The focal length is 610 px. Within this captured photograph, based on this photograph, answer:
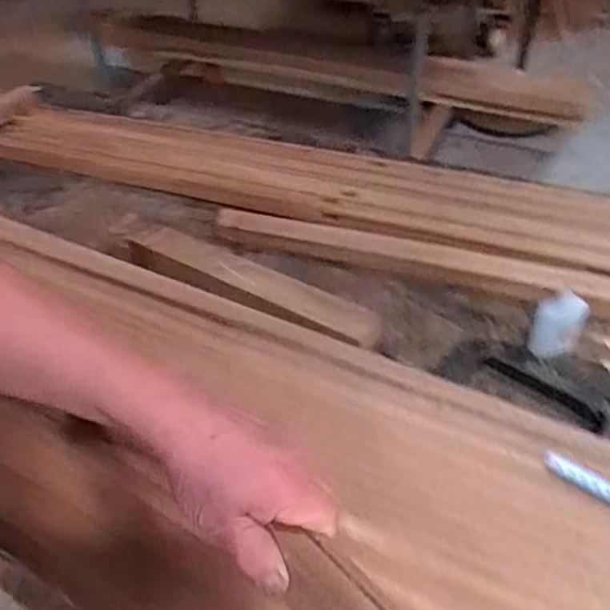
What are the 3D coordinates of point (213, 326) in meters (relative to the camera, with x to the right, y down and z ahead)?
(-0.101, 0.023, 0.660)

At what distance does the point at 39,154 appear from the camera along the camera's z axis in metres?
1.051

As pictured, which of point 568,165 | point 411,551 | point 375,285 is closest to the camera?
point 411,551

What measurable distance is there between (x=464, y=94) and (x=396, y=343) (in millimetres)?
1444

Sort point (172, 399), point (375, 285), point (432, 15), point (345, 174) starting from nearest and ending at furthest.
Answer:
point (172, 399) < point (375, 285) < point (345, 174) < point (432, 15)

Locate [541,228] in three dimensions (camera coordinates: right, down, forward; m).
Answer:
(0.296, -0.097, 0.785)

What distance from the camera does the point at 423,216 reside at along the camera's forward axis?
81.9cm

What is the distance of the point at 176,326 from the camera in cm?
66.6

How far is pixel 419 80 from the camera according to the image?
1917mm

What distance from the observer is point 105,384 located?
1.199ft

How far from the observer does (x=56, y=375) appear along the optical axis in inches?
14.21

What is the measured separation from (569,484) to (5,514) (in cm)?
48.3

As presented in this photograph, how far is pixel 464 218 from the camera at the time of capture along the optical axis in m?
0.811

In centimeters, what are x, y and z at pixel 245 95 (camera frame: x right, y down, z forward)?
(-26.2, -91.8, 261.6)

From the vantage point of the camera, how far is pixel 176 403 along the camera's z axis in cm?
38.0

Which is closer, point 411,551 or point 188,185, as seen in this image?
point 411,551

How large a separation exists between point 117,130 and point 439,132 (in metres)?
1.287

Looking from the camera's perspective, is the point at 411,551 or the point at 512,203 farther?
the point at 512,203

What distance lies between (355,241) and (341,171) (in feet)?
0.447

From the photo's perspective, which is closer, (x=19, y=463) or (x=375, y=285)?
(x=19, y=463)

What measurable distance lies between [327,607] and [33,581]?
0.912 meters

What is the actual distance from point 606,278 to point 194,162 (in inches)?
23.95

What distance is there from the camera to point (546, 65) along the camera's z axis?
1.800 metres
